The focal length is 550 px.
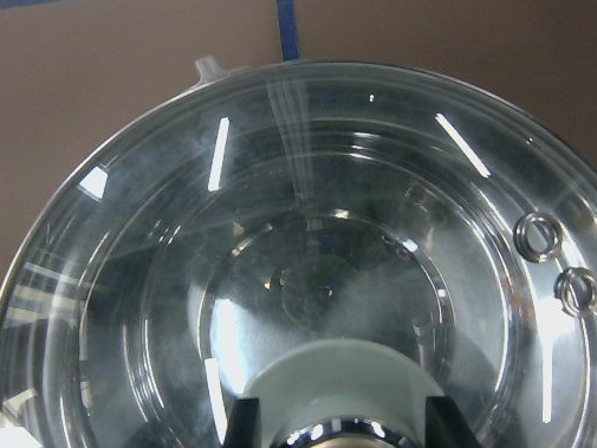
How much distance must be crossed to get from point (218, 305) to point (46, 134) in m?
0.149

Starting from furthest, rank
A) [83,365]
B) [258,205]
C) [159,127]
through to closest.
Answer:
[258,205] > [83,365] > [159,127]

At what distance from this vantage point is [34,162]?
0.327 metres

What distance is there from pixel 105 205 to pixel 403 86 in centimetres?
12.1

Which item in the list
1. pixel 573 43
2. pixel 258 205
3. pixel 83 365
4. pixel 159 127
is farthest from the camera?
pixel 573 43

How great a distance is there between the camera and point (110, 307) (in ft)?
0.779

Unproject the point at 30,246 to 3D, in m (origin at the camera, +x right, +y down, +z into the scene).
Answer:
(-0.094, 0.008, 0.193)

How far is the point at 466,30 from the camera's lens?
31.2 centimetres

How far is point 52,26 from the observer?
0.320 meters

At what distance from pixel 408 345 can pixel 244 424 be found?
0.166 m

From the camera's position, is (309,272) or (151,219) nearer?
(151,219)

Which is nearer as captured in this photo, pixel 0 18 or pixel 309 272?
pixel 309 272

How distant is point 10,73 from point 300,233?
0.199m

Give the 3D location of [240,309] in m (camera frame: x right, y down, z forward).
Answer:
(-0.030, 0.045, 0.287)

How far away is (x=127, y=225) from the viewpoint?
226 mm

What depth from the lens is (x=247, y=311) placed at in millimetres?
288

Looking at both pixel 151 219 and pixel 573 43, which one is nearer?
pixel 151 219

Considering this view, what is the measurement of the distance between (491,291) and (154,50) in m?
0.229

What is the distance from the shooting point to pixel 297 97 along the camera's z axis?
212 millimetres

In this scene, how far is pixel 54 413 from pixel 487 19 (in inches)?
11.58

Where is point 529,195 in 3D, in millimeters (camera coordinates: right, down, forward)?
(92, -11, 217)

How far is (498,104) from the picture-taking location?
7.68 inches

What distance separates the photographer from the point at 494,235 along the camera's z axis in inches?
9.94
